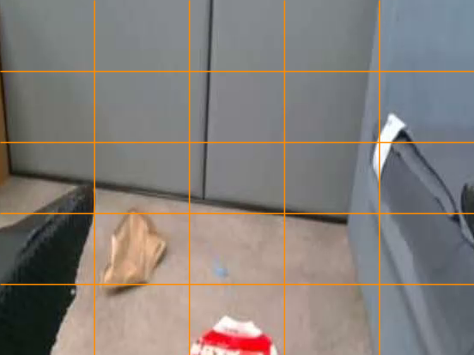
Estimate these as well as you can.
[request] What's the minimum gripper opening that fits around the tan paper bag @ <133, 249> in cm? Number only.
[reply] 11.1
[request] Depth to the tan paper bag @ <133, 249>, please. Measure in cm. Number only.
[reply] 94.1
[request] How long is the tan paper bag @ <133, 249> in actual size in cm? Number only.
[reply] 18.0
